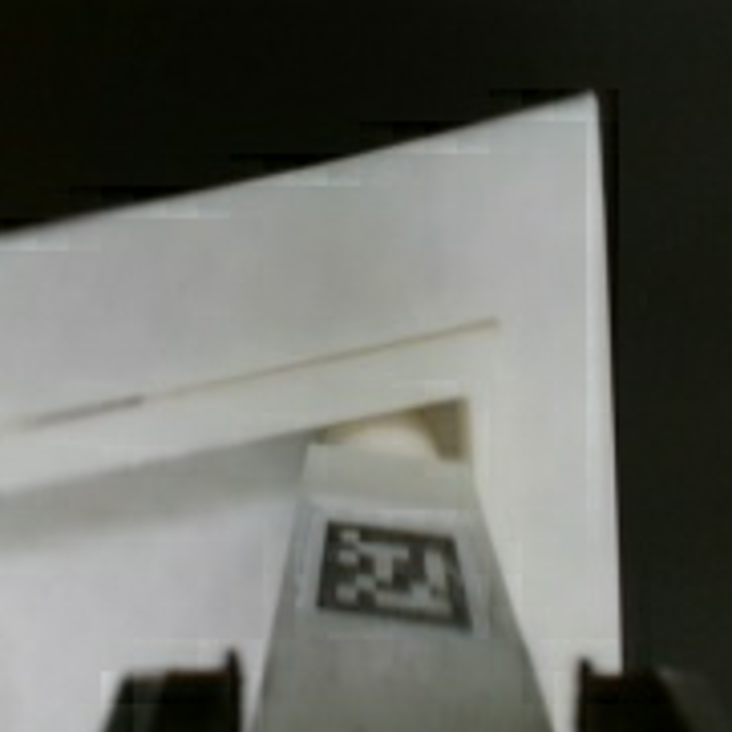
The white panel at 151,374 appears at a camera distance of one hundred twenty millimetres.
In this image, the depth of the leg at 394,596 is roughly seventy-nine millimetres.
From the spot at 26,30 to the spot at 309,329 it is seventy-seven millimetres.
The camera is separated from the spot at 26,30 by one hundred forty-one millimetres.
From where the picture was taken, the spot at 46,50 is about one hundred forty-one millimetres away.
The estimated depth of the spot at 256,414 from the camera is one hundred twenty-one millimetres.
